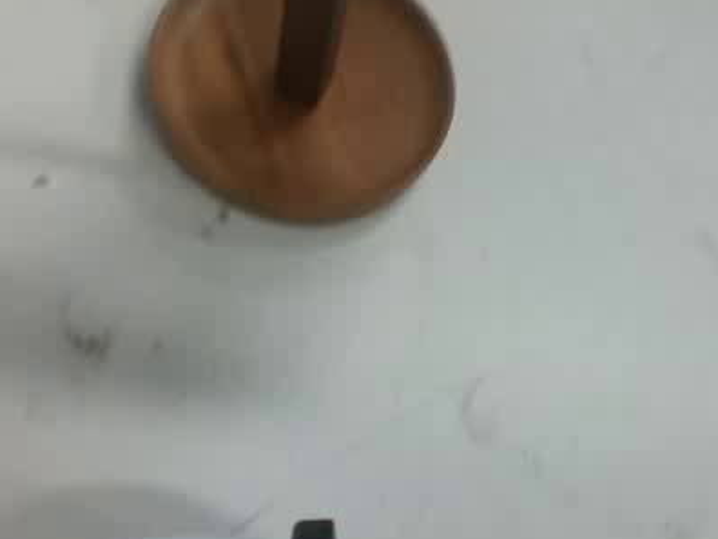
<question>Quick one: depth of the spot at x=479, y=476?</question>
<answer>0.49 m</answer>
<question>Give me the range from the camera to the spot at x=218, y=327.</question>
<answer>0.51 m</answer>
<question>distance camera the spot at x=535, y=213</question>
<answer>0.56 m</answer>
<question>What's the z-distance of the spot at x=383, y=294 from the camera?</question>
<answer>0.52 m</answer>
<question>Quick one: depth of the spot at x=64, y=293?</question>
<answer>0.50 m</answer>
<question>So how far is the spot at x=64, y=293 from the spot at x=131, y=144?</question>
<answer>0.08 m</answer>
